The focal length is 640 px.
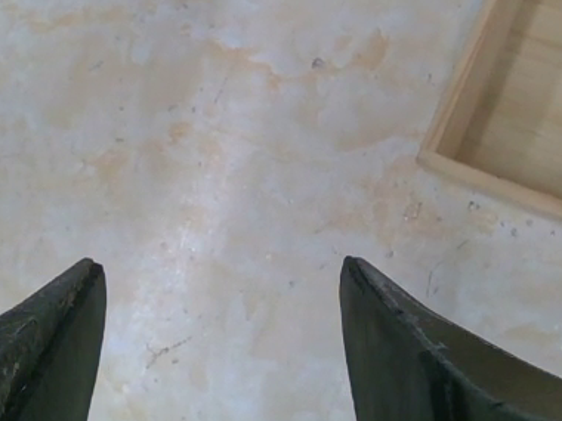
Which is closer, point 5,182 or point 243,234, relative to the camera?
point 243,234

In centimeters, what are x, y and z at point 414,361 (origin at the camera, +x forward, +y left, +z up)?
(9.1, -1.8, -2.1)

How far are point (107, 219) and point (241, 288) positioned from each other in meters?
0.093

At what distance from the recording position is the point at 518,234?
284 mm

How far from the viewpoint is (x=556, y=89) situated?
0.279 meters

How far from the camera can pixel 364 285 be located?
12.6 centimetres

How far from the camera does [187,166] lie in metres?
0.346

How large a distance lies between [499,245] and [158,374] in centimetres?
18.5

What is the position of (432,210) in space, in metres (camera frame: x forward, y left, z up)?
(0.298, -0.069, 0.000)

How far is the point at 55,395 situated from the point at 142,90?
27.7 cm

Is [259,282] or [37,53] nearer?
[259,282]

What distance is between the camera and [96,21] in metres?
0.376

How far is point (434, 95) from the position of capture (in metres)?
0.301

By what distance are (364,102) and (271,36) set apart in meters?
0.063

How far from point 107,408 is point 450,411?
0.311 m

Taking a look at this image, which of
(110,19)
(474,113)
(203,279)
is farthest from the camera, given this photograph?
(110,19)

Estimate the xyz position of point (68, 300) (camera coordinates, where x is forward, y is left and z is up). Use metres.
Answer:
(0.112, 0.038, -0.016)

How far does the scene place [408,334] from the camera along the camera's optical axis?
9.9 cm

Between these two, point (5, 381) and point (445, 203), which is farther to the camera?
point (445, 203)

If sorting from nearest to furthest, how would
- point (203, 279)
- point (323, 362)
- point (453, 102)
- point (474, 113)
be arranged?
point (453, 102), point (474, 113), point (323, 362), point (203, 279)

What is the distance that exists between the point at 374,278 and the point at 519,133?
0.182m

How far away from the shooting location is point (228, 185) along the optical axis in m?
0.336

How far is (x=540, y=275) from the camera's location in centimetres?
28.0
